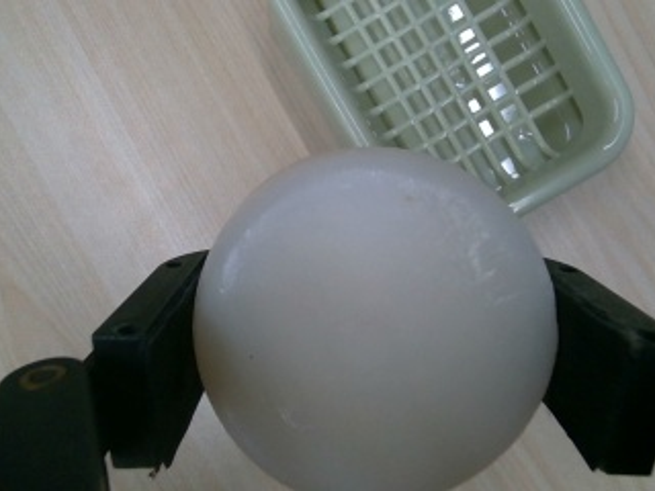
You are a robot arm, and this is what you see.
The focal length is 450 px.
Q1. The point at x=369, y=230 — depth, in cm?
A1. 6.9 cm

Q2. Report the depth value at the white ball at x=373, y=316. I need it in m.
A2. 0.070 m

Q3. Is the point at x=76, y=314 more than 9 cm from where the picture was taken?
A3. Yes

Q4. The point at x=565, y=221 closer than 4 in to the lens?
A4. No

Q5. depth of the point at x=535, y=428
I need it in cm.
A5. 18.0 cm

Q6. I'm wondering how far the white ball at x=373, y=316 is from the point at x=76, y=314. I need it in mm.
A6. 156 mm

